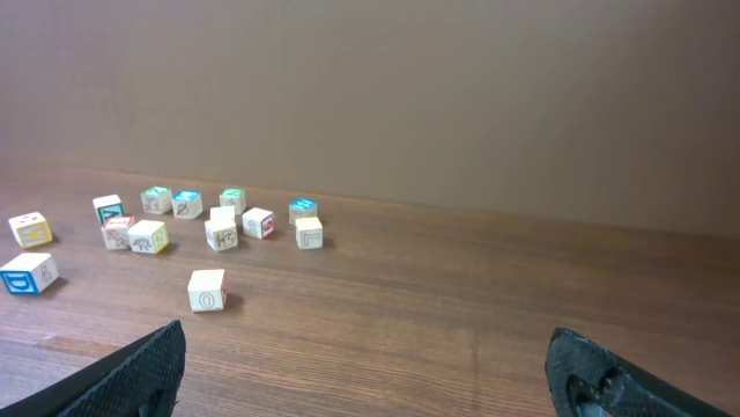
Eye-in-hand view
**Question:** If the arm adds an item to the left end of the row formed by the blue-trimmed cube at pixel (24, 275) and the oval-marked cube at pixel (207, 289), which one does it go next to, the oval-marked cube at pixel (207, 289) or the blue-trimmed cube at pixel (24, 275)?
**Answer:** The blue-trimmed cube

**Question:** Sliding the oval-marked cube at pixel (207, 289) straight sideways in the image until it meets the blue-trimmed cube at pixel (24, 275), which direction would it travel: left or right?
**Answer:** Left

